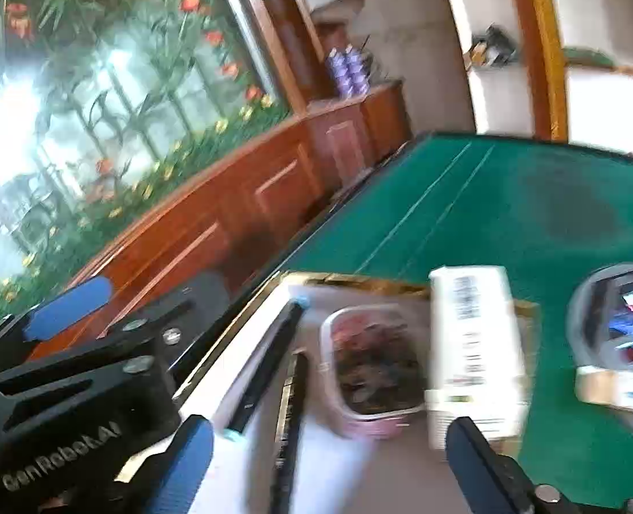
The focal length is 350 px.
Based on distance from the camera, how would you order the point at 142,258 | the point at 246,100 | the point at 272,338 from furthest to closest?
the point at 246,100 > the point at 142,258 > the point at 272,338

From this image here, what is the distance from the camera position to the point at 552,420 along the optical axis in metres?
0.175

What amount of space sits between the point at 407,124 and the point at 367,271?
1.538 metres

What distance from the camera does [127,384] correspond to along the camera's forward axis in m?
0.073

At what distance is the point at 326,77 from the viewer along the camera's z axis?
142.8 centimetres

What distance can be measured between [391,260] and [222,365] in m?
0.200

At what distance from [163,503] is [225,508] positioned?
17.6cm

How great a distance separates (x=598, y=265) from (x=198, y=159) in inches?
43.02

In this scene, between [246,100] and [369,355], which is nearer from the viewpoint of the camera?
[369,355]

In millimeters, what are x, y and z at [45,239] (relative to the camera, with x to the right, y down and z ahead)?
(-724, -87, 748)

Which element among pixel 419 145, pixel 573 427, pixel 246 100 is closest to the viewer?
pixel 573 427

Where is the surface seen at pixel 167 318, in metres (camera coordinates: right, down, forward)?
(-0.047, 0.018, 0.102)

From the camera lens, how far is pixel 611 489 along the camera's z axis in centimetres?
12.0

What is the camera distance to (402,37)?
1.431 meters

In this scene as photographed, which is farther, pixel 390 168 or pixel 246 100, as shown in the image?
pixel 246 100

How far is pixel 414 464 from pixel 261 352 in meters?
0.169

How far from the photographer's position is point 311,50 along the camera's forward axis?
1.381m

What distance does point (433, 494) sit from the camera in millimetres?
165

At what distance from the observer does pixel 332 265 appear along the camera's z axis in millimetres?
391

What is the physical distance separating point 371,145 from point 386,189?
1057 mm

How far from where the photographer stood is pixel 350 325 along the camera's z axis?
0.259 metres

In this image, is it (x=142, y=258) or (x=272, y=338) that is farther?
(x=142, y=258)

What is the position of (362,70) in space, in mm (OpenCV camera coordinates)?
(187, -823, 1382)
